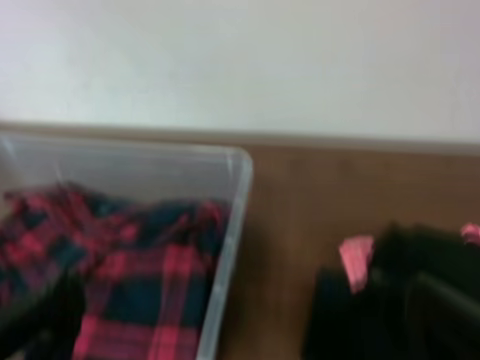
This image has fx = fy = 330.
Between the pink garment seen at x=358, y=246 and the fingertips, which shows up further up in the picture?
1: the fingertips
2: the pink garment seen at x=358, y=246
2
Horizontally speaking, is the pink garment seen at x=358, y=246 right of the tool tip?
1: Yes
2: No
1
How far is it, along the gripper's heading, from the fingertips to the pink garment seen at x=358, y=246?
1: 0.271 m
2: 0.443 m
1
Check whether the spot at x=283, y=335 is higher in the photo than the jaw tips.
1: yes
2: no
2
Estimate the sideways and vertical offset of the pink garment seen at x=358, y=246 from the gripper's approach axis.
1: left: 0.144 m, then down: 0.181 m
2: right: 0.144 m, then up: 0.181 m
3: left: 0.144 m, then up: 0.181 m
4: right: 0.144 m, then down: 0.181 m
4
